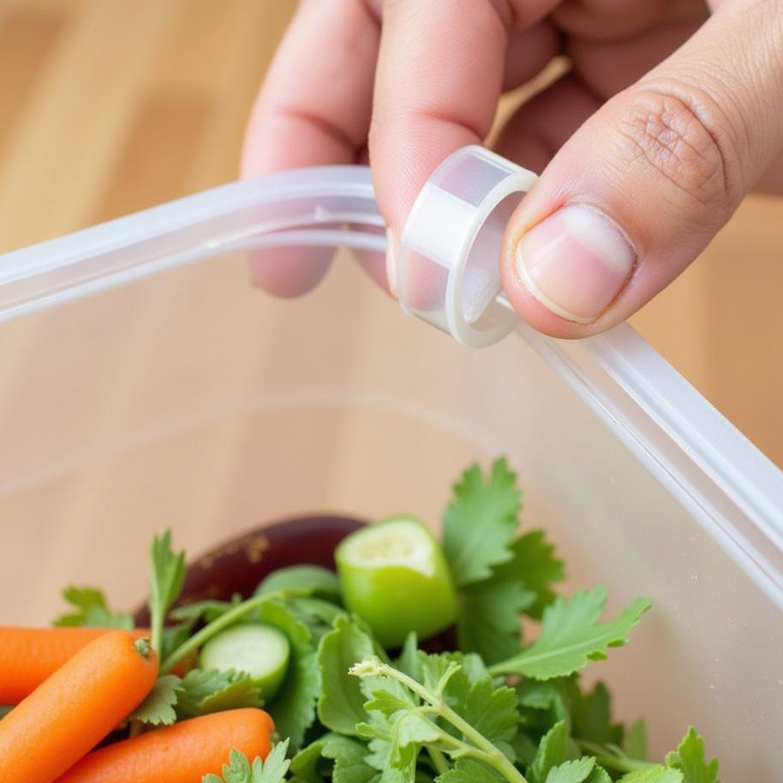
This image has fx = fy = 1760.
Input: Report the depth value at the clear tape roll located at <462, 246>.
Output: About 24 centimetres
